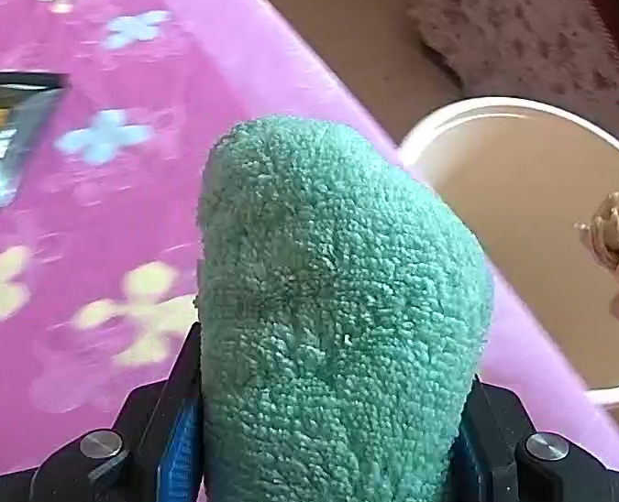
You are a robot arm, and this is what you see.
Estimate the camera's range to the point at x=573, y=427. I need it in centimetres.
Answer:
~20.9 centimetres.
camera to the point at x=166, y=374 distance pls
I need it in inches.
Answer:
~8.0 inches.
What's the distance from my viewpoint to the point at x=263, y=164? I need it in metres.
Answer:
~0.091 metres.
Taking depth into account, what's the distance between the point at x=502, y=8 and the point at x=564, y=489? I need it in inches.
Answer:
~34.2 inches.
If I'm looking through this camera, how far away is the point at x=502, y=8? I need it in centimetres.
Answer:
~78.5 centimetres.
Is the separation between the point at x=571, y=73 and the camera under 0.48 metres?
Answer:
No.
